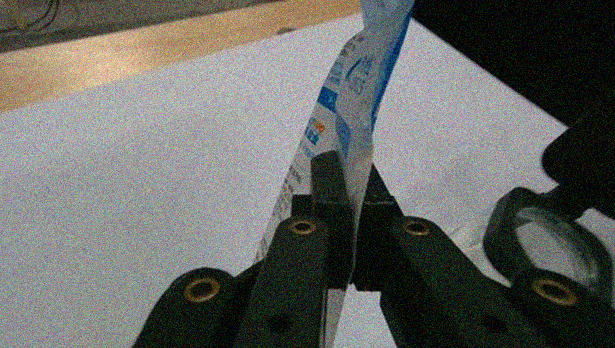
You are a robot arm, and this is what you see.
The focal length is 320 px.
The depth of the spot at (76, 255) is 18.8 cm.
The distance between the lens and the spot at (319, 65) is 38.3 cm.
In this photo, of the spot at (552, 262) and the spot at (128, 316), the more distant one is the spot at (552, 262).
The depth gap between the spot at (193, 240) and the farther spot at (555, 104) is 41.1 cm.
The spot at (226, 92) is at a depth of 30.9 cm.
